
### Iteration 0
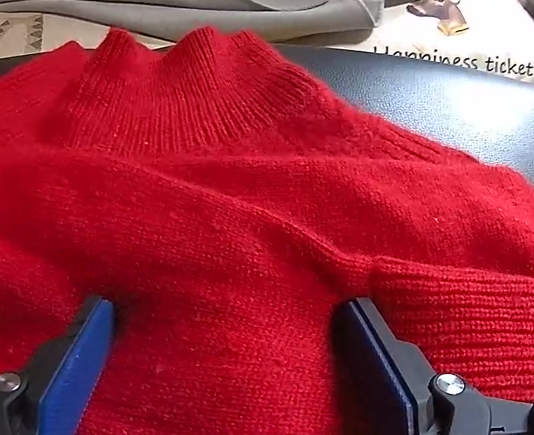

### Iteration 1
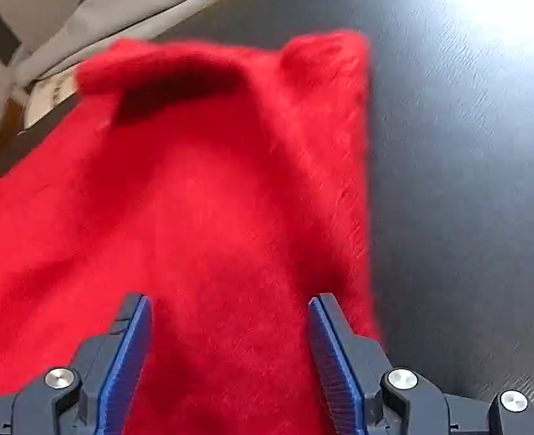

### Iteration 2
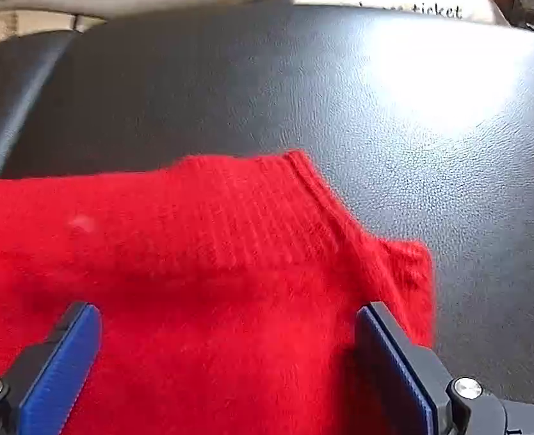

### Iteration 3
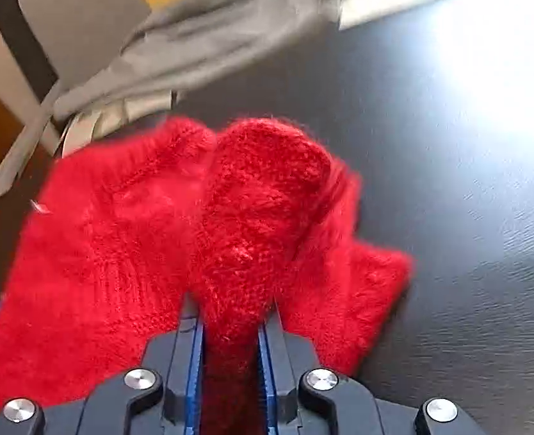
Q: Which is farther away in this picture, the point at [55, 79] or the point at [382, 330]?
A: the point at [55, 79]
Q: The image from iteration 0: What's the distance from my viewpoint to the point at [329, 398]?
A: 102 mm
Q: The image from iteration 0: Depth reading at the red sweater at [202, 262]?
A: 117 mm
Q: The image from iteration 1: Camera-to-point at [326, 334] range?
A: 102 mm
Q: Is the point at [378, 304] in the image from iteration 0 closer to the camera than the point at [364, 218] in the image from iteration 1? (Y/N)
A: Y
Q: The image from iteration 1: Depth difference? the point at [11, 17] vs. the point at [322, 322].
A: 701 mm
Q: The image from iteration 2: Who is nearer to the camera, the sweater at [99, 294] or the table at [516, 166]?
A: the sweater
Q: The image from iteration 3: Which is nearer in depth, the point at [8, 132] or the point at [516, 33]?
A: the point at [516, 33]
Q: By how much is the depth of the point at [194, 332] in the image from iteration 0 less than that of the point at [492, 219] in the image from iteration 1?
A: 24 mm
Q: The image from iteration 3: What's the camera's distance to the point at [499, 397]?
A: 137 mm
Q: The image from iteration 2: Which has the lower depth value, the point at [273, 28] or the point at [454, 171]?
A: the point at [454, 171]
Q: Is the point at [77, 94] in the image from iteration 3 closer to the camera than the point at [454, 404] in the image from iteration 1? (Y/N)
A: N
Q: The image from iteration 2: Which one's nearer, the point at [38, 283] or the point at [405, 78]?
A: the point at [38, 283]
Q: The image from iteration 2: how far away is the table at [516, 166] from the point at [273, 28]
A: 206 mm
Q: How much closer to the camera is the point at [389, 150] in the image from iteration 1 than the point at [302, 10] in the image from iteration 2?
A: 138 mm
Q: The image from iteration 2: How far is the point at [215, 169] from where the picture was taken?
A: 166 mm
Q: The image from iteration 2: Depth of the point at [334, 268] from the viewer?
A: 140 mm
